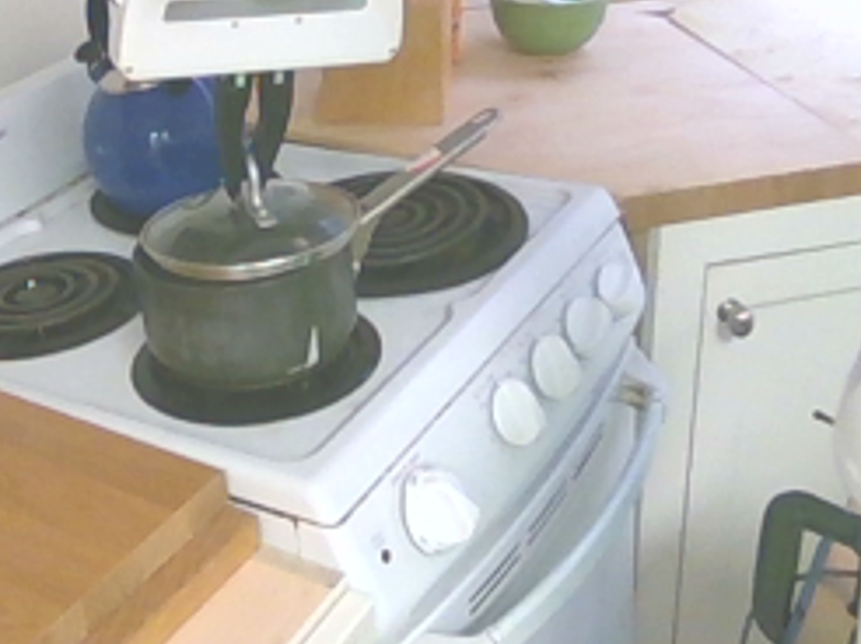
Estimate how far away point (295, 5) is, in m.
0.93
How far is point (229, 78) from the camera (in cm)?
94.2
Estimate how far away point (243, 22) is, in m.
0.92
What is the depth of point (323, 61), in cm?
95.0
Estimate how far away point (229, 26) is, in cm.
91.9
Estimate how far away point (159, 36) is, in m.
0.91
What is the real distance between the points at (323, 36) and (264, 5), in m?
0.05
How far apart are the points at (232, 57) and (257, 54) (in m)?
0.02
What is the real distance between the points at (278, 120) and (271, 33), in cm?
6.7
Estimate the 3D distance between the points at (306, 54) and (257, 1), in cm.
5.2
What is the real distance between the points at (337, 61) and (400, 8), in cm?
5.5
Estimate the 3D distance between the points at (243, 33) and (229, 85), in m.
0.04
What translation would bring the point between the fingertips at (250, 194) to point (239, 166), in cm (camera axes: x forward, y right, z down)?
-2.5, -0.7, -2.0
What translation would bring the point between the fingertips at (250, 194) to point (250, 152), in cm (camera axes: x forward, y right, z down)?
-2.7, 0.0, -2.9
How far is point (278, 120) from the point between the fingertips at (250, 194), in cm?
6.2
